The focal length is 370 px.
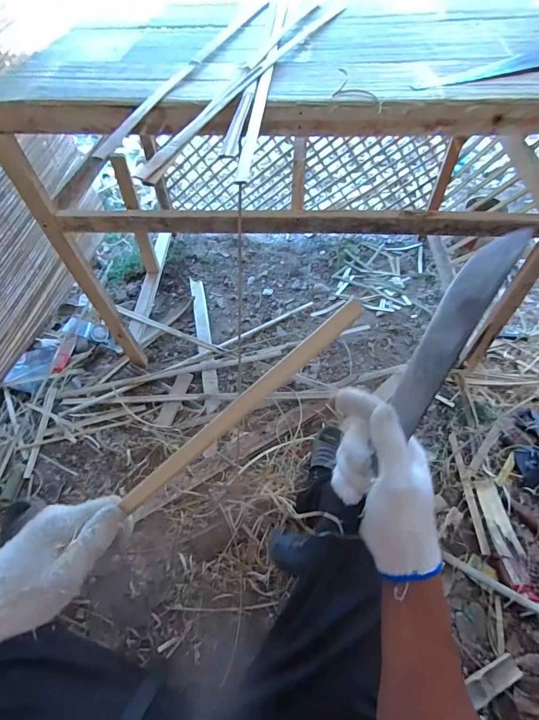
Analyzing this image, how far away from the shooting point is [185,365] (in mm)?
1260

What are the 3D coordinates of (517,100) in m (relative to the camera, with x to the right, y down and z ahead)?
(0.409, -0.428, 0.612)

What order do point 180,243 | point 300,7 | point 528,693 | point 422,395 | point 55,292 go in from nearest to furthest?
point 422,395
point 528,693
point 300,7
point 55,292
point 180,243

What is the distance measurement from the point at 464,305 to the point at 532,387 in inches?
41.66

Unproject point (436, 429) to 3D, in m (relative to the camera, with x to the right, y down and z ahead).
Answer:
(0.503, 0.209, 1.112)

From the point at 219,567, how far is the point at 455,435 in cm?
75.1

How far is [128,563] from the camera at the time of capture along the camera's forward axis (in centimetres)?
91.3

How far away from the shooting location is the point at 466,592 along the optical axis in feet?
2.827

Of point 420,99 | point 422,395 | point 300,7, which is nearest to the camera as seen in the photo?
point 422,395

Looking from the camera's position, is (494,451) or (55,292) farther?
(55,292)

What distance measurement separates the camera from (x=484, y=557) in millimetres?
897

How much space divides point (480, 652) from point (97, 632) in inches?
33.10

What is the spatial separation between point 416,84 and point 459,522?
3.156ft

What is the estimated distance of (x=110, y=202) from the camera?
5.972 ft

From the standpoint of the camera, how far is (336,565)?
47.8 centimetres

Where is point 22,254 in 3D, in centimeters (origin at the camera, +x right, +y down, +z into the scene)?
(-73.3, -31.3, 110.2)

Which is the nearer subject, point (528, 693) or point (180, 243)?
point (528, 693)

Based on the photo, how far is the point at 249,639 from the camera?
0.821 meters

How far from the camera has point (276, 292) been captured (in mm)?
1505

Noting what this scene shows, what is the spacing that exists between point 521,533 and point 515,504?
0.258ft

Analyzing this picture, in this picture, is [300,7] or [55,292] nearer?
[300,7]

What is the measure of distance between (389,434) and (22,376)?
1.250 meters

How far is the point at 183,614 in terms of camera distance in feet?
2.794
